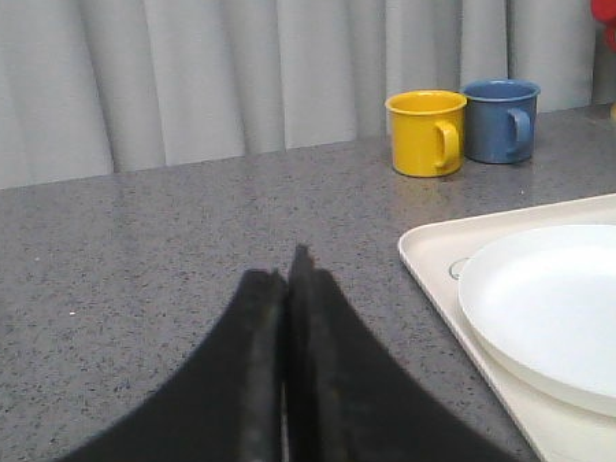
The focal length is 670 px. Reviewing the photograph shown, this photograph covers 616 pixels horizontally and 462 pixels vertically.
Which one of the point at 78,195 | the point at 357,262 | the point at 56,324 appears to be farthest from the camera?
the point at 78,195

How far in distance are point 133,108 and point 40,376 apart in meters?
0.384

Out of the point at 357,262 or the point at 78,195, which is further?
the point at 78,195

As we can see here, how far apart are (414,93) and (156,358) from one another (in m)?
0.403

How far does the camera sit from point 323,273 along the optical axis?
0.119m

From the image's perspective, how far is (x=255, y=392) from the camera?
7.9cm

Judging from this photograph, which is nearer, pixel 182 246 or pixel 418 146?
pixel 182 246

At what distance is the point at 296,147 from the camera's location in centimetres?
78.2

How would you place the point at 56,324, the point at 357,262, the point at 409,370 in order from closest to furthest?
1. the point at 409,370
2. the point at 56,324
3. the point at 357,262

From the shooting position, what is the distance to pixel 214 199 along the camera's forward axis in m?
0.660

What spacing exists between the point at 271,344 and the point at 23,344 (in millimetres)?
412

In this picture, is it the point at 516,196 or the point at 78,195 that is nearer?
the point at 516,196

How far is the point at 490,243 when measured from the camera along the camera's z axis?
0.528 metres

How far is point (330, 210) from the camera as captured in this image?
2.016ft

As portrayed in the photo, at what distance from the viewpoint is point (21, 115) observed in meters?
0.692

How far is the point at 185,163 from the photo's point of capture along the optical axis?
76.0 cm

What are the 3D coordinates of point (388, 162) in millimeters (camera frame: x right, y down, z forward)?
(86, -73, 716)

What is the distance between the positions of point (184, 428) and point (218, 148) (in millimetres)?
704

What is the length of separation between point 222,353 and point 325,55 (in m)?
0.686

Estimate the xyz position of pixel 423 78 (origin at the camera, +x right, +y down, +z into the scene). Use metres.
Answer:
(0.135, -0.177, 0.773)

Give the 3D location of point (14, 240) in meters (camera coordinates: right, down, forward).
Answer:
(-0.266, 0.008, 0.608)

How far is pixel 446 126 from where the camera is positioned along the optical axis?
2.063 ft

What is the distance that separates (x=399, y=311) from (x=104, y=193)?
0.372m
